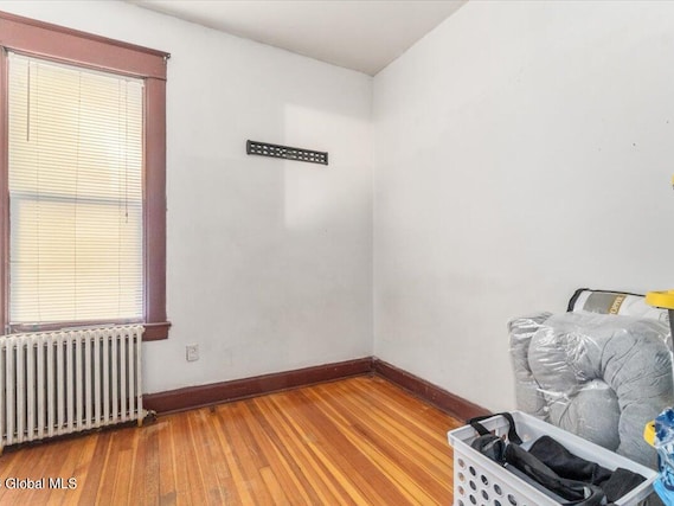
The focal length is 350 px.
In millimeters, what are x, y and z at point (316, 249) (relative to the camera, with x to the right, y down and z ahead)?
(-167, -28, 2861)

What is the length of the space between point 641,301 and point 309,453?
1647mm

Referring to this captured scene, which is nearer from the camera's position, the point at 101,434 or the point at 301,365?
the point at 101,434

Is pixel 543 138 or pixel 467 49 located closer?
pixel 543 138

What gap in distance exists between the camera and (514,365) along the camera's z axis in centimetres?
140

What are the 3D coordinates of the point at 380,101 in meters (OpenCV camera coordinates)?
(0.39, -1.33, 3.04)

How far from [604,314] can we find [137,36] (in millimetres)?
3007

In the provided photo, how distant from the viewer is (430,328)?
98.0 inches

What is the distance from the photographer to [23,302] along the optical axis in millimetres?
2004

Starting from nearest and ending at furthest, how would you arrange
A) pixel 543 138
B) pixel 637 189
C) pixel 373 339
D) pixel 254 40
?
pixel 637 189
pixel 543 138
pixel 254 40
pixel 373 339

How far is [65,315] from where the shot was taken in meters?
2.10

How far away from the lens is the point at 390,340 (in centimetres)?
290

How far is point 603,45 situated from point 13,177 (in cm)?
311

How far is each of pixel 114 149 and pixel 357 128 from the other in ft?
6.15

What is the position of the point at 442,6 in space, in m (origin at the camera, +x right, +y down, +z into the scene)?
(0.68, -1.59, 2.23)

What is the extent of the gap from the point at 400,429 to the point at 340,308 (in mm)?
1125

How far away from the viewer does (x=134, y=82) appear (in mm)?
2278

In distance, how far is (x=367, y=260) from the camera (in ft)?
10.2

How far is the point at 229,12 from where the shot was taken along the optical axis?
2.30 meters

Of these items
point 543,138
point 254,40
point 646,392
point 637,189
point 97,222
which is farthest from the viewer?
point 254,40

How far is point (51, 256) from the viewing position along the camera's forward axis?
207 cm

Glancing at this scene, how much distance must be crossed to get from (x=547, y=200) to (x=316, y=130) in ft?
6.00

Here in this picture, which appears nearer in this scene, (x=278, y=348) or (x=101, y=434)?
(x=101, y=434)
